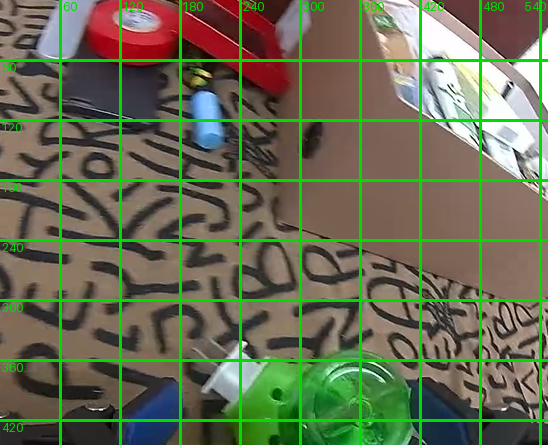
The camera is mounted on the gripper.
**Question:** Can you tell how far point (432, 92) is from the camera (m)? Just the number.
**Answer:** 0.337

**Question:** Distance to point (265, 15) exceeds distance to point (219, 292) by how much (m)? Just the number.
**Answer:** 0.198

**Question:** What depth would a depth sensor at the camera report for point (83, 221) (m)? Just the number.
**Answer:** 0.221

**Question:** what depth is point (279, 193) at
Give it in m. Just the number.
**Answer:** 0.304

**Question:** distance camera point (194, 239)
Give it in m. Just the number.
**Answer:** 0.250

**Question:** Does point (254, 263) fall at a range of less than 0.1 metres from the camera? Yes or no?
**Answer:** no

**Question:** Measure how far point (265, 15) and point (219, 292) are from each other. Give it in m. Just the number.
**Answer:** 0.319

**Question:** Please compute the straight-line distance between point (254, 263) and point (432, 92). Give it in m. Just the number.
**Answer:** 0.201

